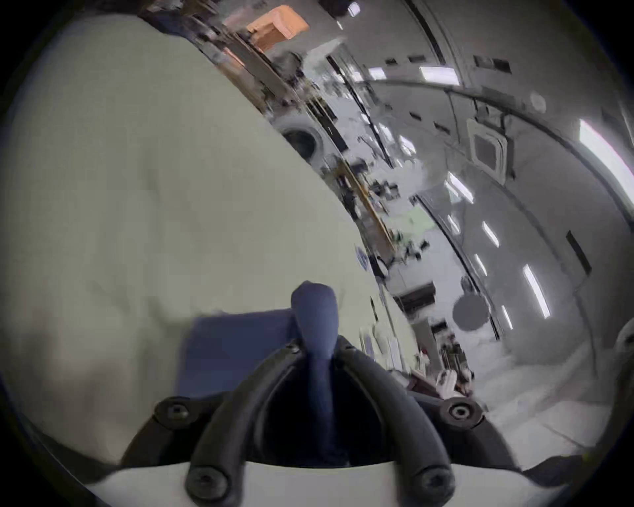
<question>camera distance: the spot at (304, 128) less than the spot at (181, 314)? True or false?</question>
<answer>False.</answer>
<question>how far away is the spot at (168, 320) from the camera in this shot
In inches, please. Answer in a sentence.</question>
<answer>The spot at (168, 320) lies at roughly 6.0 in from the camera.</answer>
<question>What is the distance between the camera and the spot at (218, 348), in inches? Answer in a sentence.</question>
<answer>The distance from the camera to the spot at (218, 348) is 7.3 in.</answer>
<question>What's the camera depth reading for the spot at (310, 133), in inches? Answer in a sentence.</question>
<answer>From the viewpoint of this photo, the spot at (310, 133) is 52.4 in away.</answer>
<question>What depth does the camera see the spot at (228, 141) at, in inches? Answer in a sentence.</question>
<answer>As far as I can tell, the spot at (228, 141) is 15.6 in from the camera.</answer>
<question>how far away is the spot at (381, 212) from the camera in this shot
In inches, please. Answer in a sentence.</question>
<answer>In this image, the depth of the spot at (381, 212) is roughly 190.7 in.</answer>
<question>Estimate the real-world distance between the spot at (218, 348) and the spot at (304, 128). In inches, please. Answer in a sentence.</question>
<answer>Between the spot at (218, 348) and the spot at (304, 128), the distance is 61.6 in.</answer>
